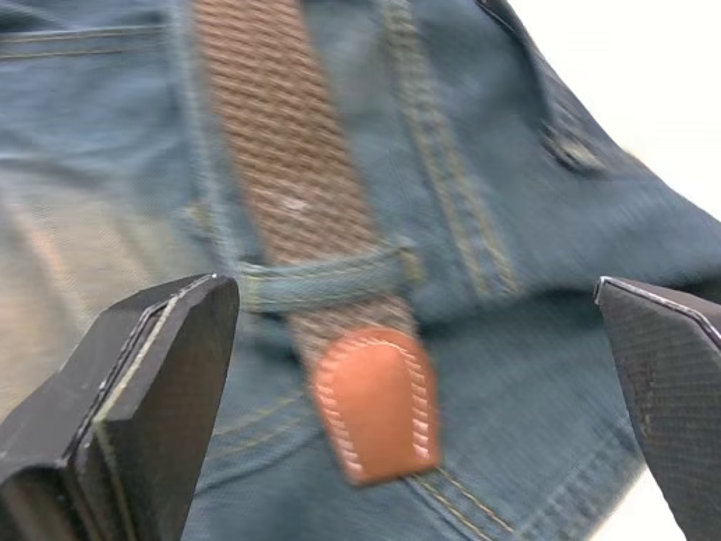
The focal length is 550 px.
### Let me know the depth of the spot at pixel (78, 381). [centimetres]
The depth is 6.4 cm.

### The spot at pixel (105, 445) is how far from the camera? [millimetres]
It's about 59 mm away.

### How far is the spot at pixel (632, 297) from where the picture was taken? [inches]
About 3.5 in.

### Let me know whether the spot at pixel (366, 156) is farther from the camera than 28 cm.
No

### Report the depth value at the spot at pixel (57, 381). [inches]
2.5 in.

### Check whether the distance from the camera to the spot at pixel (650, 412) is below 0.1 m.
Yes

